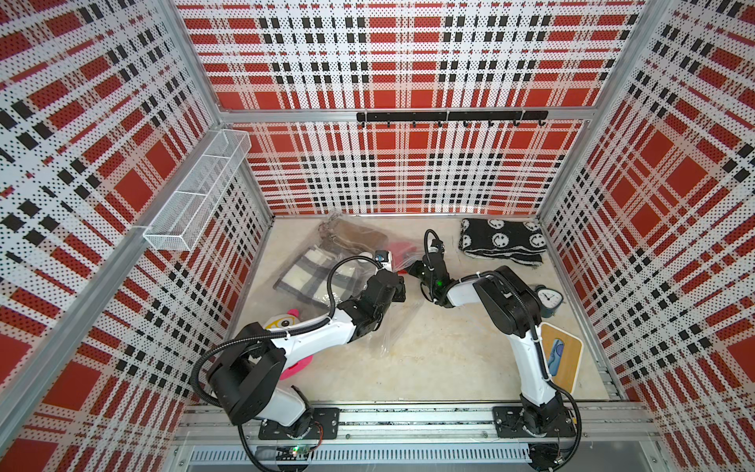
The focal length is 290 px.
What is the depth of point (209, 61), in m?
0.807
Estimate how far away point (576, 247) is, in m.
1.057
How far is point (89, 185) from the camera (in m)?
0.540
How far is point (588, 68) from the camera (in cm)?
83.0
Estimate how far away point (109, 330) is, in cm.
57.4
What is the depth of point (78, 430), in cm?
51.7
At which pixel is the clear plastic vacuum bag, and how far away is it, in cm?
(345, 253), 105.4 cm
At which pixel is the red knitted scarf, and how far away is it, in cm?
(397, 250), 90.4 cm
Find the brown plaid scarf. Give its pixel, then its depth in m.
(336, 233), 1.098 m
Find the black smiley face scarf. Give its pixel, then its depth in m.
(524, 241), 1.077 m
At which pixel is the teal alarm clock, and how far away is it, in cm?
(549, 299), 93.0 cm
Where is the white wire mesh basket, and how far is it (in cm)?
(175, 227), 69.1 cm
